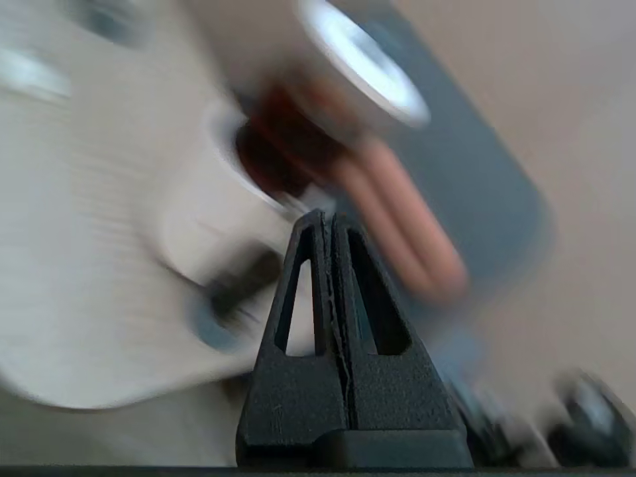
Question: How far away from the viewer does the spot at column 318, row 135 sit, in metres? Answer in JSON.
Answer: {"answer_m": 0.617}

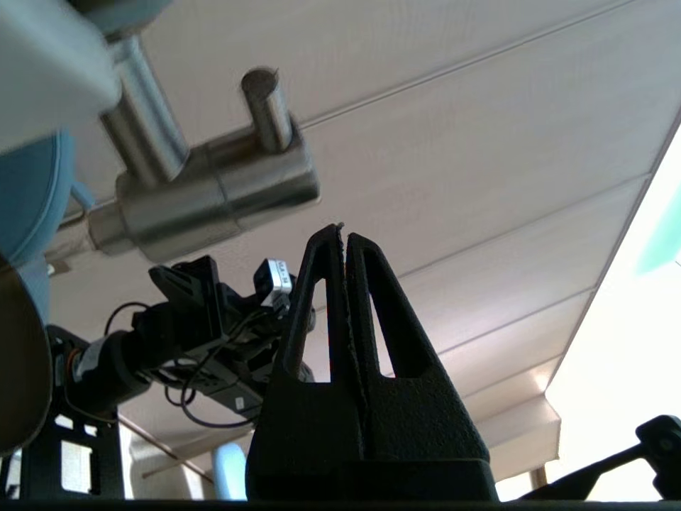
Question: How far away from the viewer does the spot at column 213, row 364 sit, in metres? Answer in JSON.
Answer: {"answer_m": 0.475}

